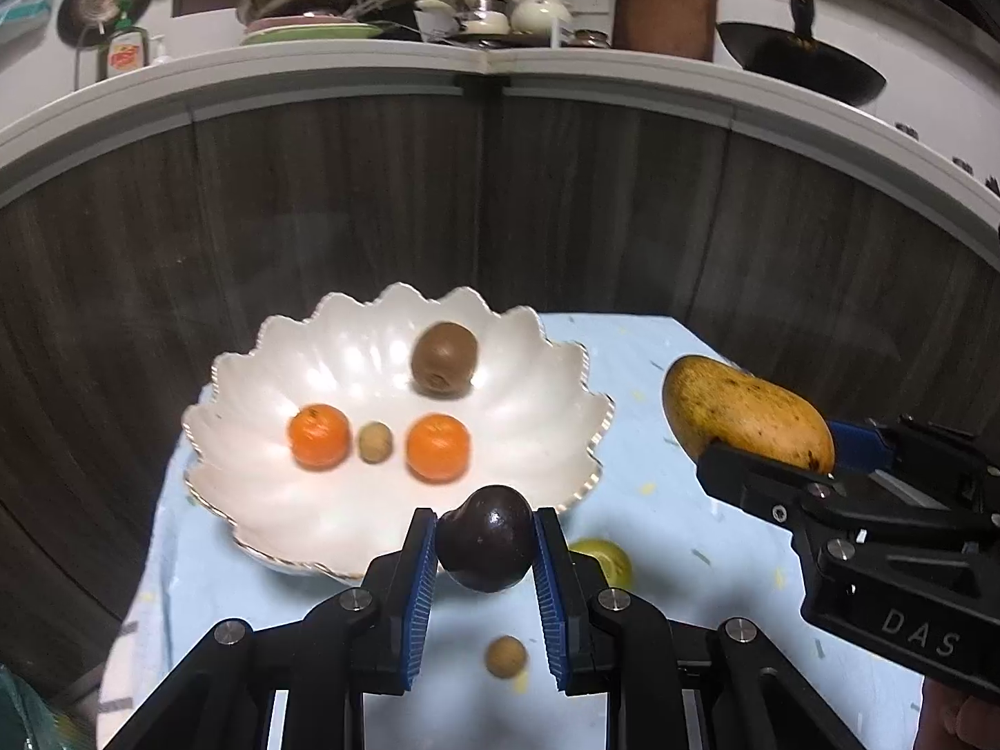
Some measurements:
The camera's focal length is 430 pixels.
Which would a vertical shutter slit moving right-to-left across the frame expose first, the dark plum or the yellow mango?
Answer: The yellow mango.
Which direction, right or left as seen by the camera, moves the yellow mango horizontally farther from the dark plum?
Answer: Right.
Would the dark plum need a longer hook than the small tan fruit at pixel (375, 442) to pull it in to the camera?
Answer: No.
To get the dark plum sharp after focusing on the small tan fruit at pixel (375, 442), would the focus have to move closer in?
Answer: Yes.
